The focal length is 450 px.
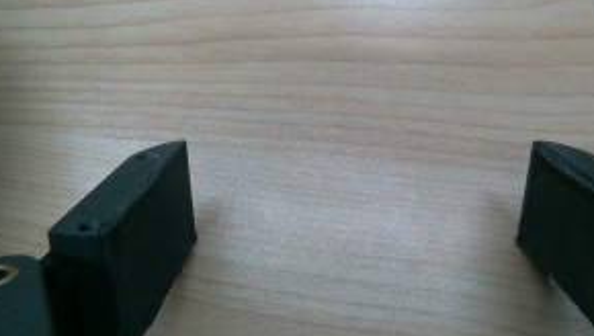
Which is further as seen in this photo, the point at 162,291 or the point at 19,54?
the point at 19,54

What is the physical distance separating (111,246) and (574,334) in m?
0.09

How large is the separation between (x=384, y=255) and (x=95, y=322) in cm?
6.0

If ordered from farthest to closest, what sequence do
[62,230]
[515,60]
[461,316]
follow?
[515,60]
[461,316]
[62,230]

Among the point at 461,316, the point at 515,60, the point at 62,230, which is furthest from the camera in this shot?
the point at 515,60

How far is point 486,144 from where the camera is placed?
0.370 ft

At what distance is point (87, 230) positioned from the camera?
0.212 ft

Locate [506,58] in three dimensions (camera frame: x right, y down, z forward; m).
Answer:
(0.061, -0.032, 0.124)

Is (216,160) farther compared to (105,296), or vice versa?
(216,160)

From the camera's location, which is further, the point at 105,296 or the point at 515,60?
the point at 515,60

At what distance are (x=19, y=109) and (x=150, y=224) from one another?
0.251ft

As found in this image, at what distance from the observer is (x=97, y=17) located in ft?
0.45

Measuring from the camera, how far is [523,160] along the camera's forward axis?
110 mm

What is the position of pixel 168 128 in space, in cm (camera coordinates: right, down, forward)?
(-3.4, -1.1, 12.0)

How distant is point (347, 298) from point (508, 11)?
10.0 centimetres

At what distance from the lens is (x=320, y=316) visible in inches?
3.84

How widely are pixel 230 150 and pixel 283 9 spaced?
0.05m

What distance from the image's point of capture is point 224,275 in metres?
0.10

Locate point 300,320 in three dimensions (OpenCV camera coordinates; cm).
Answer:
(0.1, 3.2, 9.7)

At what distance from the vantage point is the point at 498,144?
0.369ft

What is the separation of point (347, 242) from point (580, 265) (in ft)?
0.16

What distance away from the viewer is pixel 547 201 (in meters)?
0.08

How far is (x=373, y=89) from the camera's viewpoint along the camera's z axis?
0.12 metres
